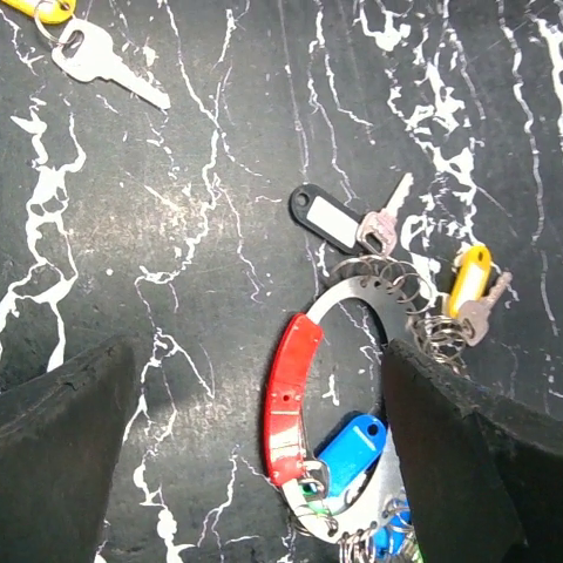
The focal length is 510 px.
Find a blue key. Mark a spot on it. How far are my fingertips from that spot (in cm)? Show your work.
Where the fingertips would meet: at (255, 347), depth: about 14.9 cm
Blue key: at (354, 448), depth: about 25.4 cm
Ahead = object depth - fingertip depth = 25.4 - 14.9 = 10.5 cm
Right of the fingertips: about 4.8 cm
Down from the fingertips: about 6.4 cm
Straight-line distance = sqrt(ahead^2 + right^2 + down^2) = sqrt(10.5^2 + 4.8^2 + 6.4^2) = 13.2 cm
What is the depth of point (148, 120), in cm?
23.1
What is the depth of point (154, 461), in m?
0.228
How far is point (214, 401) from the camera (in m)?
0.238
